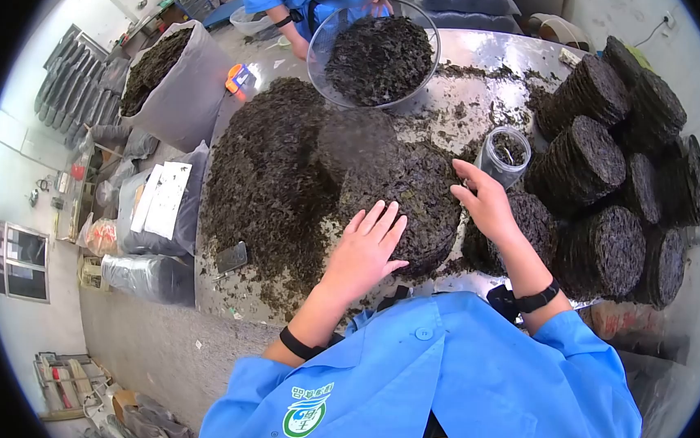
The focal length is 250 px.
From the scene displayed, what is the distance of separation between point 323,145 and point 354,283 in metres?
0.41

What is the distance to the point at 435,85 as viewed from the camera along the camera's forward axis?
0.76 meters

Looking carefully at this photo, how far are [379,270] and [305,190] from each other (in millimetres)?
465

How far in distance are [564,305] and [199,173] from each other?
1.21m

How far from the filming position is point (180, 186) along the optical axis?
817 millimetres

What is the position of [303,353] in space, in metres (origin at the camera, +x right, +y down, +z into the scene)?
(-0.068, 0.191, 0.318)

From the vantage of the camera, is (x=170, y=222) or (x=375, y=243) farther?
(x=170, y=222)

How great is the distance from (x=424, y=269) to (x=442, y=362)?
0.29 m

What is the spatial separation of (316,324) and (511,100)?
2.993 ft

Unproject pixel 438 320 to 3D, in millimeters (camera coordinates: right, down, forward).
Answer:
(107, 125, 276)

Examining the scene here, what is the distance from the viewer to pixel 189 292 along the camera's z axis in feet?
2.88

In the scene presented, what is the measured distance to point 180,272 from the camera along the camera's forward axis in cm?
85.4

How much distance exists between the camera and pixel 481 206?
31.0 cm

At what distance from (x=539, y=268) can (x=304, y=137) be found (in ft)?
2.50

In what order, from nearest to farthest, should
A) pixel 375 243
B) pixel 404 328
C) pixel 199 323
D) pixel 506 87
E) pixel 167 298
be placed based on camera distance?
pixel 404 328 → pixel 375 243 → pixel 506 87 → pixel 167 298 → pixel 199 323

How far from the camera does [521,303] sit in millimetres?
289

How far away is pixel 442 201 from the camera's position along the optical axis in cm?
37.1

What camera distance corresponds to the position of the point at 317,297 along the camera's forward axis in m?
0.34

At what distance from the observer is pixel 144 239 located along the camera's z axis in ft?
2.85

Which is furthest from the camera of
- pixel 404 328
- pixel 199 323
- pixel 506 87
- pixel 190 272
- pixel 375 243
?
pixel 199 323

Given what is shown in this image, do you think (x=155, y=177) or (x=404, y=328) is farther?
(x=155, y=177)

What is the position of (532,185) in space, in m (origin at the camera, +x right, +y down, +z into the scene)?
(0.512, -0.094, 0.564)

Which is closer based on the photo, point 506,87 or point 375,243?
point 375,243
